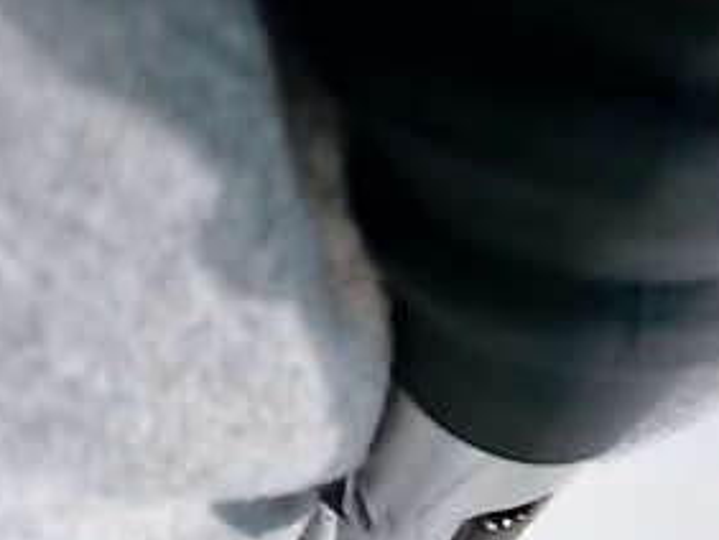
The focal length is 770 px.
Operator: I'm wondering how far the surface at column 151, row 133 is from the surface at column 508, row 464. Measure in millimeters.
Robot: around 41 mm
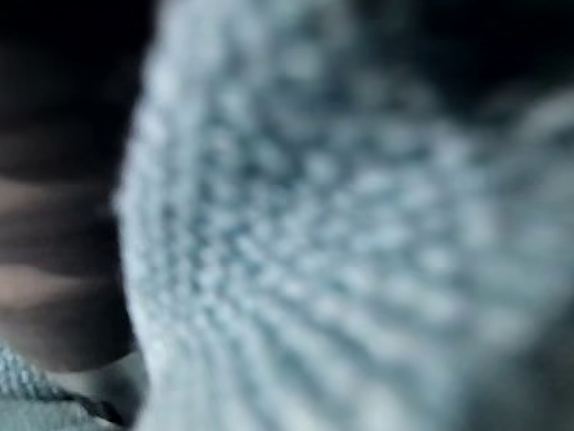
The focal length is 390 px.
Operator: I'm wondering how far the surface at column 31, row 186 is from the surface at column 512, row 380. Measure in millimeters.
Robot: around 70 mm
